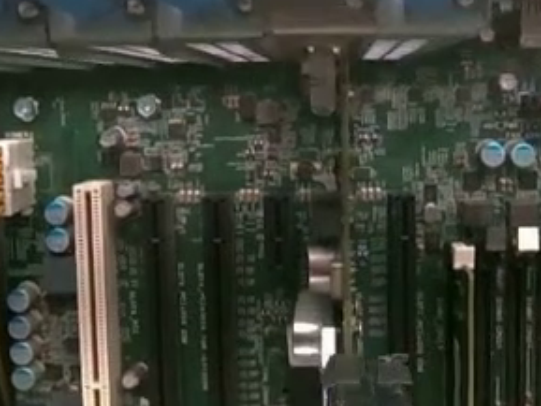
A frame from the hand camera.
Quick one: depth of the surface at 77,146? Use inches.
10.0
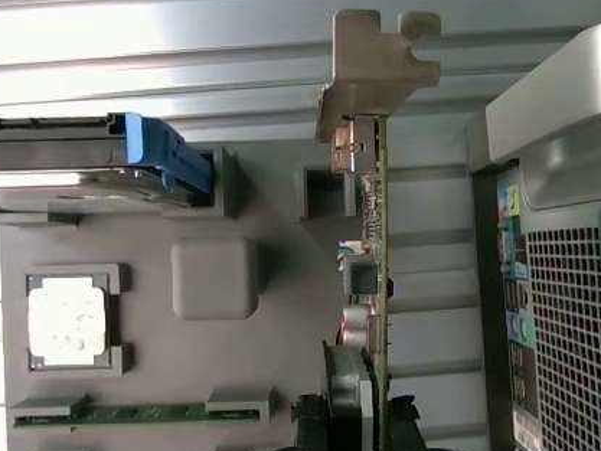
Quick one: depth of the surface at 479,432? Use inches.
13.2
